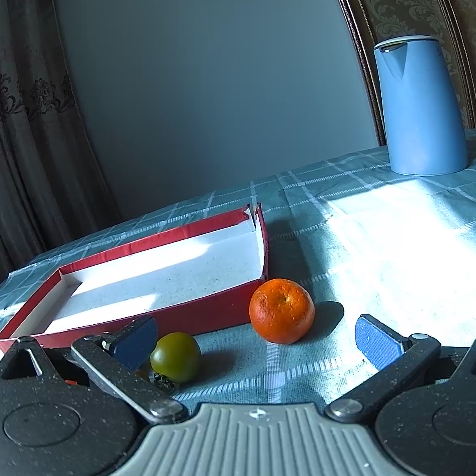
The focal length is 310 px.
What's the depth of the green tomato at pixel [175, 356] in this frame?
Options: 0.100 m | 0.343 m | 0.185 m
0.185 m
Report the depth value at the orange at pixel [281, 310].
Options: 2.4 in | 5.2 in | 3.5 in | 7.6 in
7.6 in
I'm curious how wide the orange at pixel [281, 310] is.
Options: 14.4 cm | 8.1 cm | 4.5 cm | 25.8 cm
4.5 cm
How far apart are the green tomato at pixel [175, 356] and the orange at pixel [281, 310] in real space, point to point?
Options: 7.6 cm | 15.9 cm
7.6 cm
